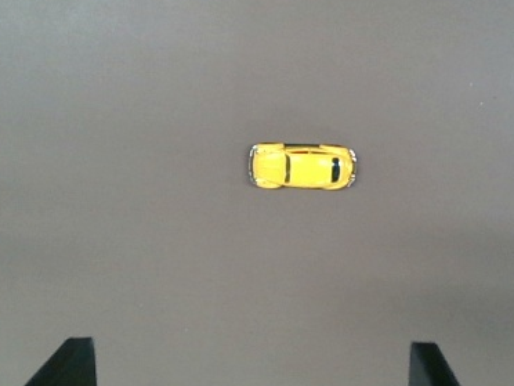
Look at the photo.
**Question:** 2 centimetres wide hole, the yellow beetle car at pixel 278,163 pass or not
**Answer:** no

